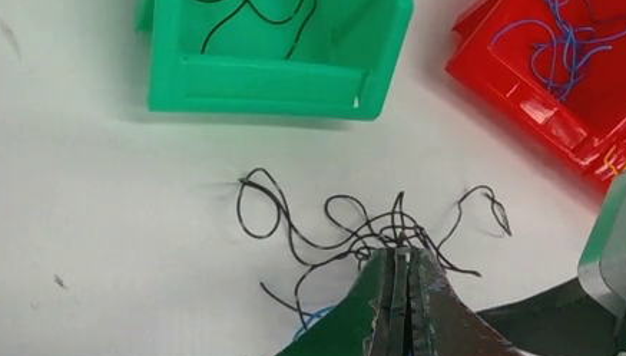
Out of the surface at (277, 237) and the surface at (496, 224), closest to the camera is the surface at (277, 237).
The camera is separated from the surface at (622, 81) by 0.414 metres.
Of the two, the surface at (129, 294) and the surface at (320, 141), the one nearest the camera is the surface at (129, 294).
The estimated depth of the surface at (227, 17) from the camera is 0.358 metres.
Relative to the camera, the surface at (344, 124) sits at a depth of 0.372 metres.
The segment joining the surface at (129, 294) and the surface at (277, 237) has a length of 0.077 metres.
